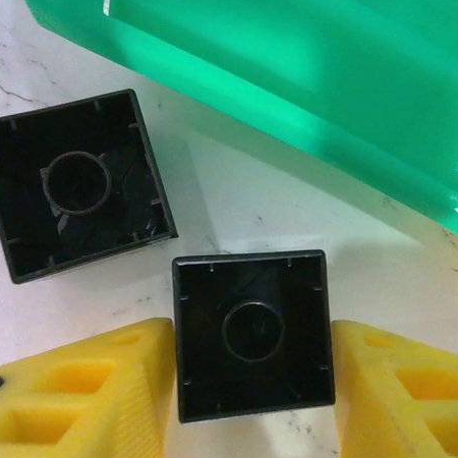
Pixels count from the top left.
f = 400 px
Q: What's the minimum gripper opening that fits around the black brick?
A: I'd say 3.4 cm.
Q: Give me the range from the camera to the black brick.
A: Looks like 8.9 cm.
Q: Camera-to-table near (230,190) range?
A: I'd say 10.6 cm.
